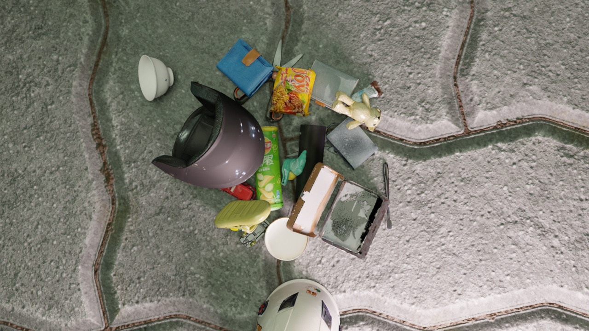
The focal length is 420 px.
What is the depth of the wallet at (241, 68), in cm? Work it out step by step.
Edge pixels: (227, 52), (263, 84)
Real size parallel to the image plane ≈ 12.9 cm
Size in pixels = sqrt((263 - 227)^2 + (84 - 52)^2) = 48 px
Depth = focal length * real size / size in pixels = 420 * 12.9 / 48 = 112.9 cm
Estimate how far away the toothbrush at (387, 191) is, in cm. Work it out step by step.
Edge pixels: (385, 161), (388, 229)
Real size parallel to the image plane ≈ 18.3 cm
Size in pixels = sqrt((388 - 385)^2 + (229 - 161)^2) = 68 px
Depth = focal length * real size / size in pixels = 420 * 18.3 / 68 = 113.0 cm
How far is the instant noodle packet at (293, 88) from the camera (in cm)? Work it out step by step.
Edge pixels: (296, 67), (289, 114)
Real size parallel to the image plane ≈ 12.4 cm
Size in pixels = sqrt((296 - 289)^2 + (114 - 67)^2) = 48 px
Depth = focal length * real size / size in pixels = 420 * 12.4 / 48 = 108.5 cm
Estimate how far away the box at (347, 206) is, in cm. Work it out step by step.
Edge pixels: (286, 223), (390, 223)
Real size parallel to the image plane ≈ 26.6 cm
Size in pixels = 390 - 286 = 104 px
Depth = focal length * real size / size in pixels = 420 * 26.6 / 104 = 107.4 cm
